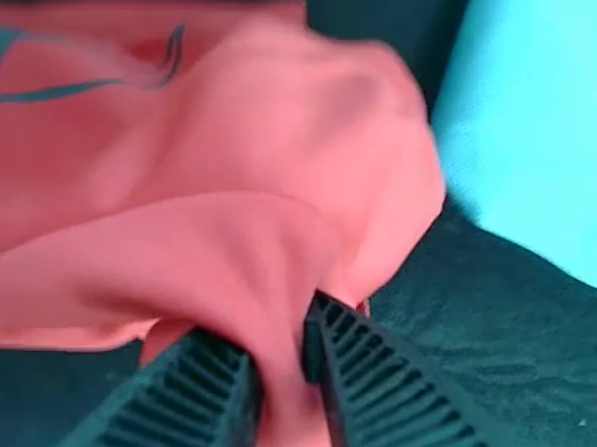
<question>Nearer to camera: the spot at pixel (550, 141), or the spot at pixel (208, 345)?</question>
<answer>Looks like the spot at pixel (208, 345).</answer>
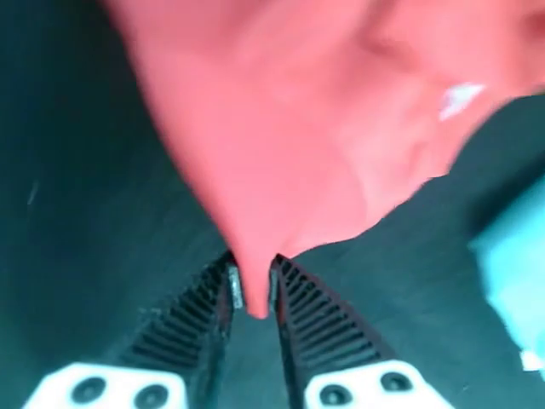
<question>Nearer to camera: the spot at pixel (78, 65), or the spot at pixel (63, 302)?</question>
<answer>Looks like the spot at pixel (78, 65).</answer>
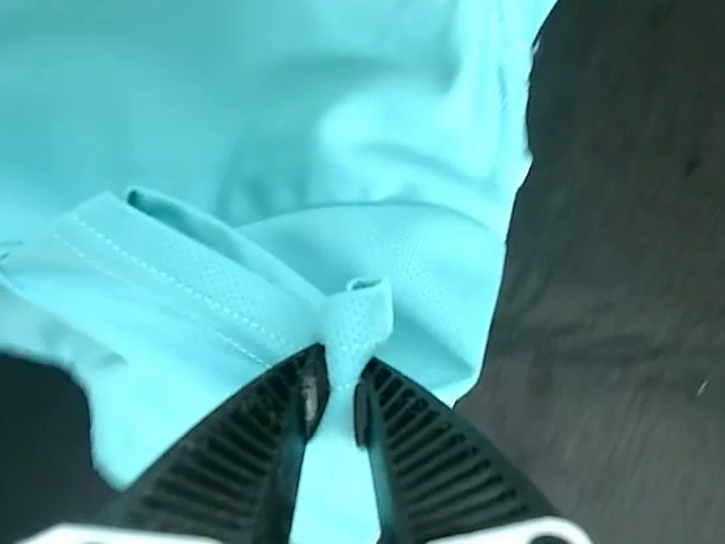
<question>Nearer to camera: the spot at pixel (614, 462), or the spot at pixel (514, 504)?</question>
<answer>Looks like the spot at pixel (514, 504).</answer>
